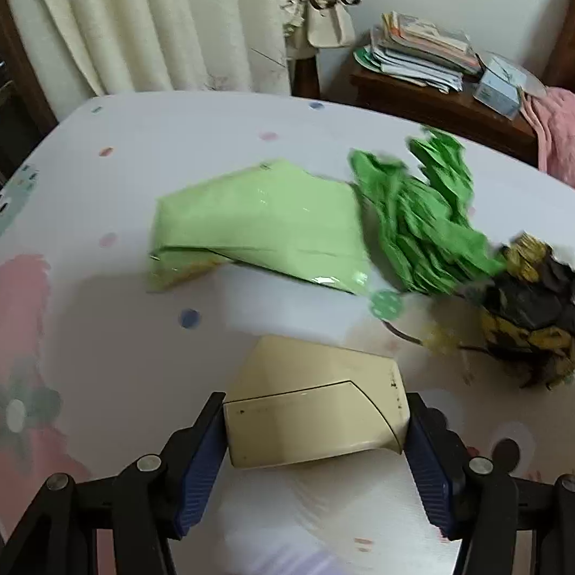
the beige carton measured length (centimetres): 5.9
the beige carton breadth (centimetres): 3.9
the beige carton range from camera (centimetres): 10.1
